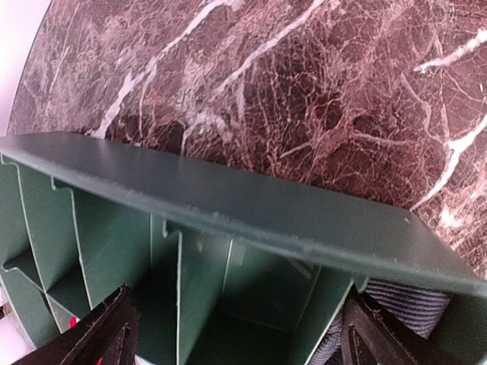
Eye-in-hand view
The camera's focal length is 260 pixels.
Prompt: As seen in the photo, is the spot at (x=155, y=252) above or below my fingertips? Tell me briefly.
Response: The spot at (x=155, y=252) appears above the fingertips in the photo.

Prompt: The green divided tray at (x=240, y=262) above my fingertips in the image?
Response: Yes.

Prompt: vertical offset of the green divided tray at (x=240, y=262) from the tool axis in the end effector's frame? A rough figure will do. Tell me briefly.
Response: You'd move 3 cm down.

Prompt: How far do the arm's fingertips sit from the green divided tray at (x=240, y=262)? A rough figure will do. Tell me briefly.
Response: 7 cm, roughly.

